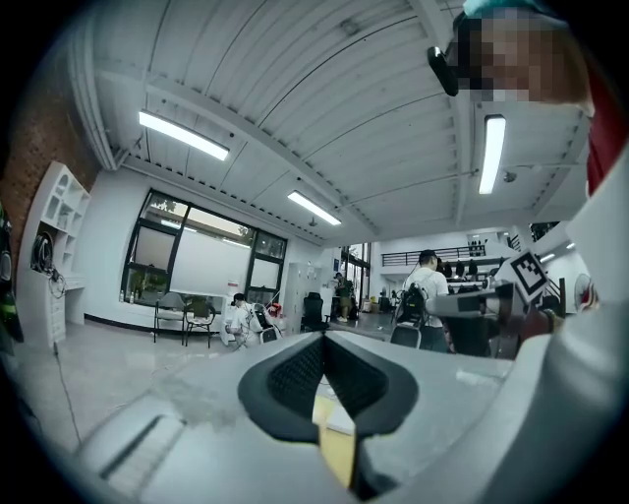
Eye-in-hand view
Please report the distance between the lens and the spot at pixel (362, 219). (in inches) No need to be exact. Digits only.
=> 119
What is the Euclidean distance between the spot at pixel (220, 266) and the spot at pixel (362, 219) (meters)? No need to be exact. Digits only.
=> 3.23
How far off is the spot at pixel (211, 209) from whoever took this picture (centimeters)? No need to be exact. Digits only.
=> 272
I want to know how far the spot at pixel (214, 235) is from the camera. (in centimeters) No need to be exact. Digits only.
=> 282
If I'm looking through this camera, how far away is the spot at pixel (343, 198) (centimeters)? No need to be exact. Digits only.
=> 253
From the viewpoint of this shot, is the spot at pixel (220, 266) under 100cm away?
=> No.
